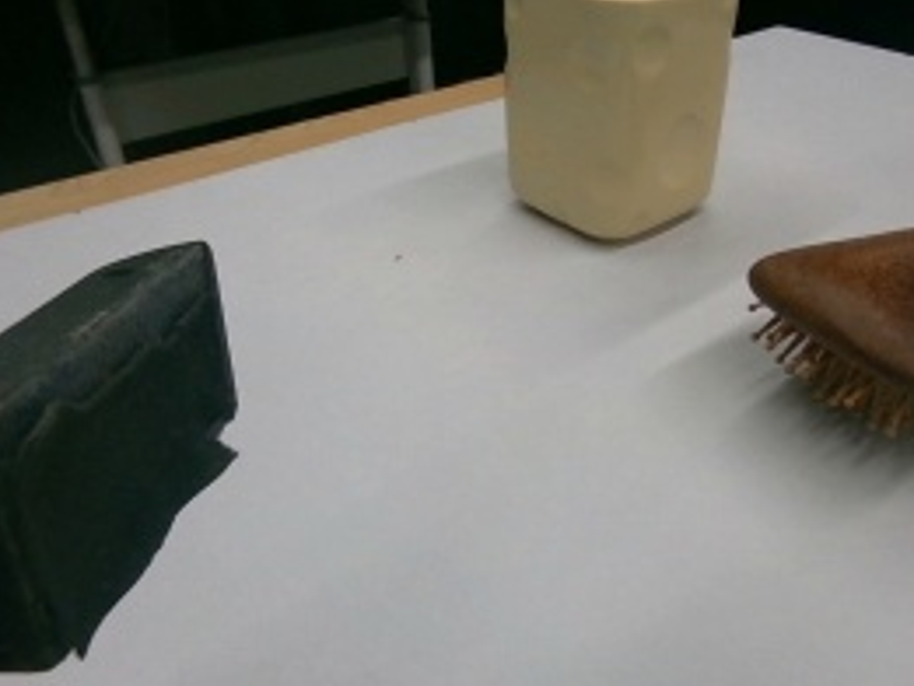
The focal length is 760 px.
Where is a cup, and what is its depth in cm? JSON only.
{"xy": [618, 92], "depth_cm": 30.5}
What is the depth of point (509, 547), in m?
0.208
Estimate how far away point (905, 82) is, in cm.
56.7
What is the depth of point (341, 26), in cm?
179.7
